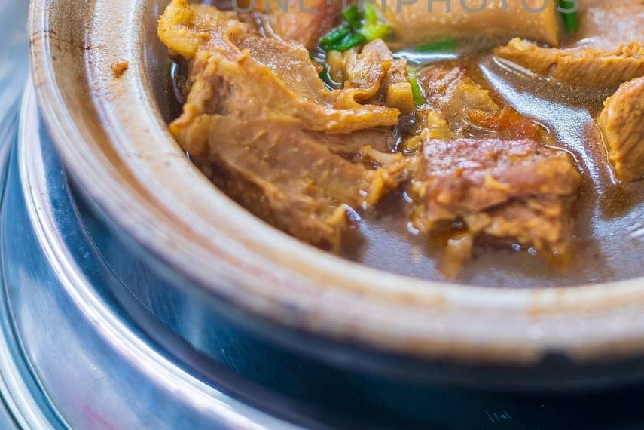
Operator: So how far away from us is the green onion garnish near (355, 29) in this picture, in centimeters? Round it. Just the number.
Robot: 38
